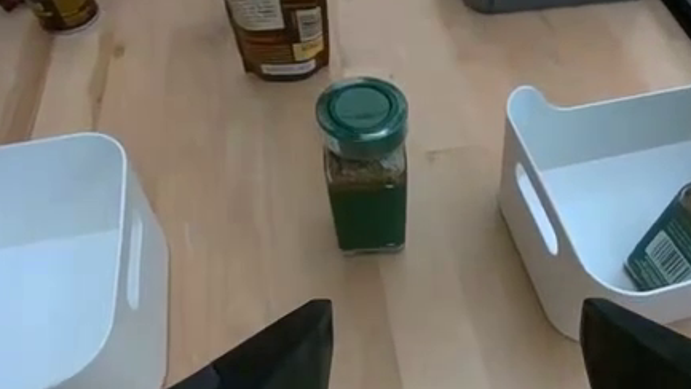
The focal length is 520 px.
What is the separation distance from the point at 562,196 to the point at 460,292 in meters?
0.102

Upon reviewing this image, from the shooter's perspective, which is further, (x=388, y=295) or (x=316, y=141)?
(x=316, y=141)

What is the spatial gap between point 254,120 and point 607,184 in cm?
26.0

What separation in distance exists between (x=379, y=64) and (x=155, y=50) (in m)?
0.188

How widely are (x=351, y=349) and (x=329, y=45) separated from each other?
24.2 cm

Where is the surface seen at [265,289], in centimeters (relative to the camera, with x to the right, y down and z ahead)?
(-4.7, 5.8, 31.9)

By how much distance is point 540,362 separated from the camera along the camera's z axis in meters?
0.274

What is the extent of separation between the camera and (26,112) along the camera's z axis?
0.427 metres

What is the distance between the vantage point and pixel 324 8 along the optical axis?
1.273ft

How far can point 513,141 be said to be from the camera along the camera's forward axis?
27.9 cm

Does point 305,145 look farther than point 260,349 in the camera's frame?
Yes

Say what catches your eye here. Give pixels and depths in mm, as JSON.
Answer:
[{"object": "green-lidded spice jar", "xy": [363, 166], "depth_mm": 258}]

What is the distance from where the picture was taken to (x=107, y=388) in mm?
233

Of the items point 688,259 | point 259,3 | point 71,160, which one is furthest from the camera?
point 259,3

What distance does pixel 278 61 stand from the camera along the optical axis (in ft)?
1.352

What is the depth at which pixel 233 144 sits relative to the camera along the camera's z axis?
39.2 cm

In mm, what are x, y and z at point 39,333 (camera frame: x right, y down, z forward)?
(-174, 81, 312)

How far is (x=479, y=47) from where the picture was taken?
438mm
